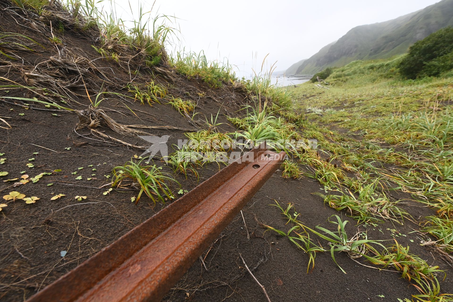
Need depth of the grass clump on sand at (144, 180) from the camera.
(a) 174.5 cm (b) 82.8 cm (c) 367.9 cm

(b)

